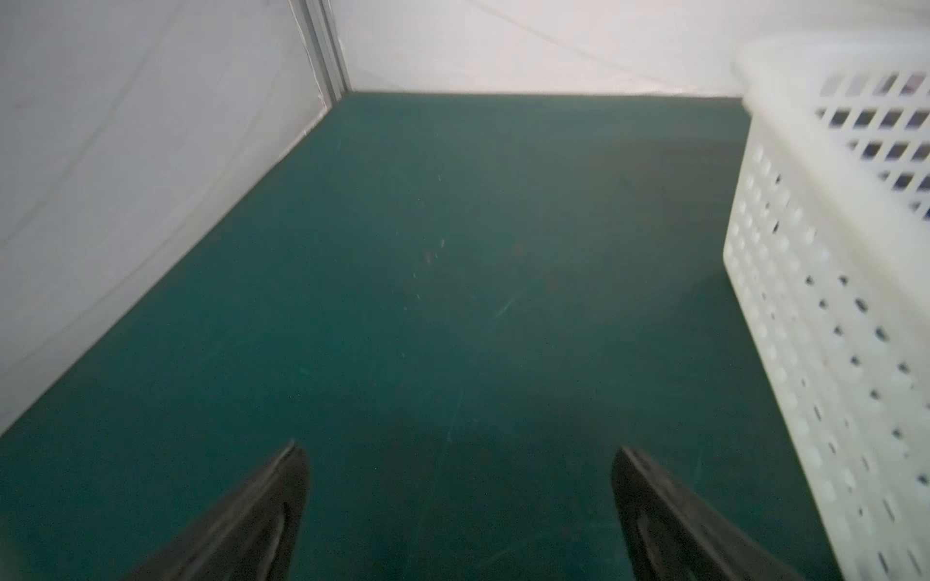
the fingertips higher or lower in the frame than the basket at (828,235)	lower
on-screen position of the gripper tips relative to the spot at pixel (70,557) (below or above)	above
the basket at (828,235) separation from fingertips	128 mm
